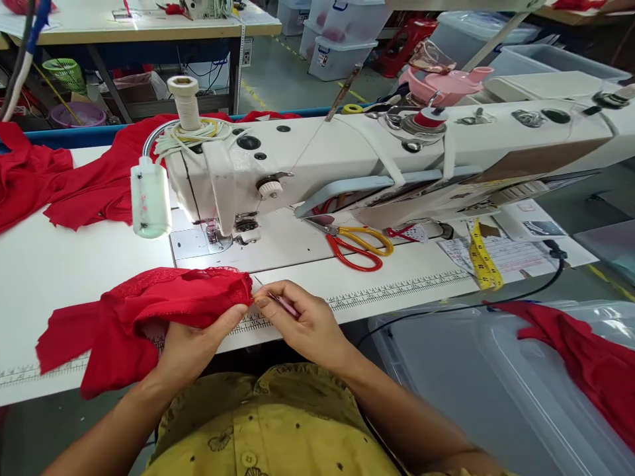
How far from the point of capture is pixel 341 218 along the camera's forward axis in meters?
0.43

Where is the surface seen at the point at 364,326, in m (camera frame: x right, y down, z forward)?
(0.146, 0.417, 0.857)

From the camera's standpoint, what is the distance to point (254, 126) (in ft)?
0.50

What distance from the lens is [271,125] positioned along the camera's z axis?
0.16 metres

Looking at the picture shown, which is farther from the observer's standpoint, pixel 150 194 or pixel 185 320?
pixel 185 320

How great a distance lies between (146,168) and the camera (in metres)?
0.12

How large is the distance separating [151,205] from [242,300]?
0.541ft

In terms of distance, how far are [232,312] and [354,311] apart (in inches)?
7.76

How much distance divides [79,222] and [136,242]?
0.322ft

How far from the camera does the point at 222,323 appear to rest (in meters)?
0.20

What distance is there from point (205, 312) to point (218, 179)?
184mm

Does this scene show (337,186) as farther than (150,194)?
Yes

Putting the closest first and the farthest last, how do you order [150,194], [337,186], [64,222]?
[150,194] → [337,186] → [64,222]

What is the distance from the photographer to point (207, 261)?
0.29 m

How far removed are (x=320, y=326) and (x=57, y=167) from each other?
0.55 metres

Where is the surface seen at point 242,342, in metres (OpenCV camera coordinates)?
(-0.092, 0.181, 0.254)

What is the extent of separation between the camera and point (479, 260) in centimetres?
45.6

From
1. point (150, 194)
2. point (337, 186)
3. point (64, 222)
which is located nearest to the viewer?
point (150, 194)

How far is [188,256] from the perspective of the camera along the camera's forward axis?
0.913 ft

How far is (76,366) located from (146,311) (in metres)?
0.15

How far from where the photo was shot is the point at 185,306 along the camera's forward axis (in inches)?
6.74

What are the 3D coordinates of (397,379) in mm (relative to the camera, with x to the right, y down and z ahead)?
(227, 591, 803)
